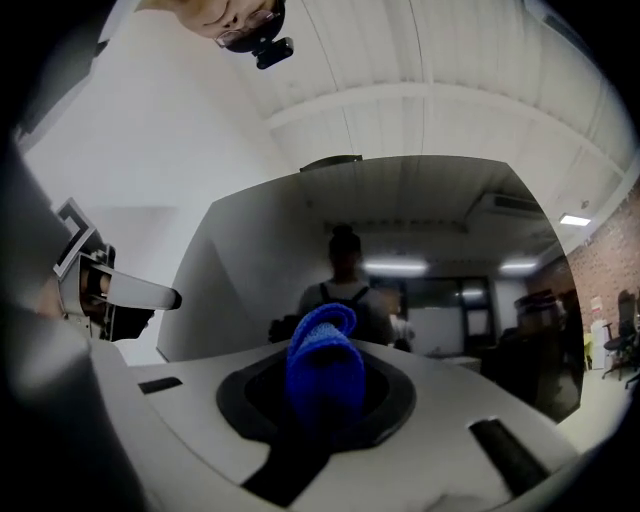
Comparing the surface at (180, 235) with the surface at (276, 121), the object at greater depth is the surface at (276, 121).
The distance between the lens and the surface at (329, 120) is one hundred eleven centimetres.
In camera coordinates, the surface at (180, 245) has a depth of fifty-eight centimetres.
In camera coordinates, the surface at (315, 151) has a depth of one hundred forty-two centimetres.
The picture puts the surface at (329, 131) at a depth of one hundred twenty-one centimetres.
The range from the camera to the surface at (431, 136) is one hundred two centimetres.
